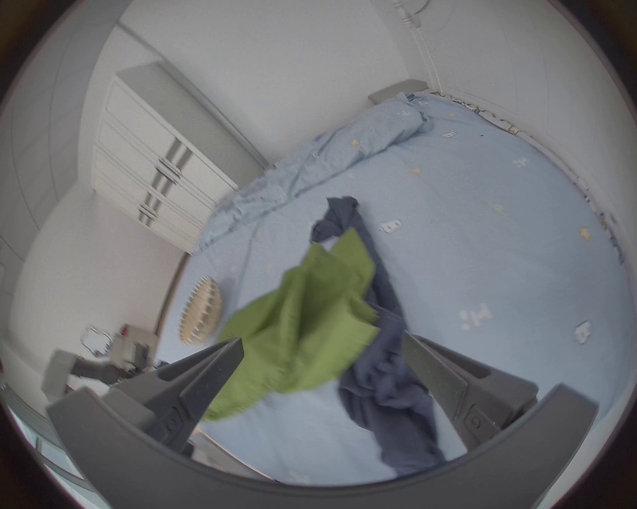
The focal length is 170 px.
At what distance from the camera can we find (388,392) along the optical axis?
174mm

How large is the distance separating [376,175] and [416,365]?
0.540 metres

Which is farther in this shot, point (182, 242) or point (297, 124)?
point (182, 242)

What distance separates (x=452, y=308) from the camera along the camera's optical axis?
0.228 metres

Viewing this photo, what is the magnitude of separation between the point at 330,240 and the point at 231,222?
693 millimetres

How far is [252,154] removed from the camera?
1.508 metres

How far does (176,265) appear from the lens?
8.833ft

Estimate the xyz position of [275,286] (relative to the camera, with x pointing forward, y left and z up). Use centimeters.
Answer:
(47.3, 11.9, -9.0)

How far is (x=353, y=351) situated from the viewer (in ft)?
0.697

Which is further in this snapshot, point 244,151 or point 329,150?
point 244,151

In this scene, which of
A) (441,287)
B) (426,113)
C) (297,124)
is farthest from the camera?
(297,124)

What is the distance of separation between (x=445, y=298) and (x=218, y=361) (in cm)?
31.5

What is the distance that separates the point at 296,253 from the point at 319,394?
359mm

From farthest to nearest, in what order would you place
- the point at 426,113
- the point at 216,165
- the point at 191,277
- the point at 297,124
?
the point at 297,124 > the point at 216,165 > the point at 191,277 > the point at 426,113

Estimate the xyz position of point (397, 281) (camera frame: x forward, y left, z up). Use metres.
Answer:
(0.304, -0.151, -0.050)

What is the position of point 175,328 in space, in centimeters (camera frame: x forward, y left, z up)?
(73.5, 78.8, -40.5)

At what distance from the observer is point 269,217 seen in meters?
0.716

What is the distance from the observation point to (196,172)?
1.134m

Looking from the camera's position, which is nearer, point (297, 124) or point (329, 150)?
point (329, 150)

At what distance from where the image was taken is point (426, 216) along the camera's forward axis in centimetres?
33.5

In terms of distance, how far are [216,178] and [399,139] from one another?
4.390 ft

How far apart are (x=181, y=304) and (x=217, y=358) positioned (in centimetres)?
111.1

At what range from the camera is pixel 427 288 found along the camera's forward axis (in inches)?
10.54
